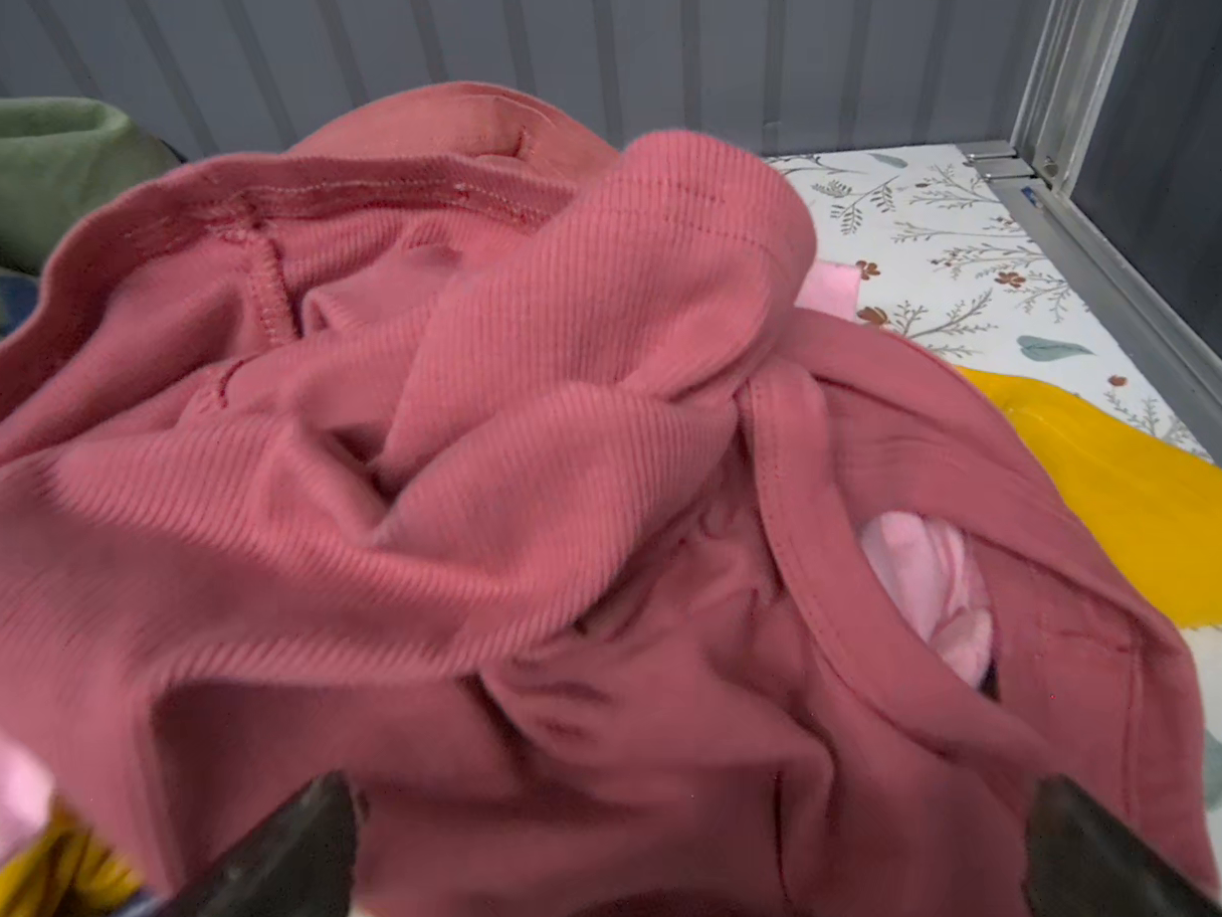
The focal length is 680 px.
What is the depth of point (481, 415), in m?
0.13
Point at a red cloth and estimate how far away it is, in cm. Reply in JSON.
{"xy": [662, 815], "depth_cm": 13.5}
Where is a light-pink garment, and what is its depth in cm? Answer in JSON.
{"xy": [924, 569], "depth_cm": 18.5}
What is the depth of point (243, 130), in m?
0.47
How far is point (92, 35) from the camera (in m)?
0.42
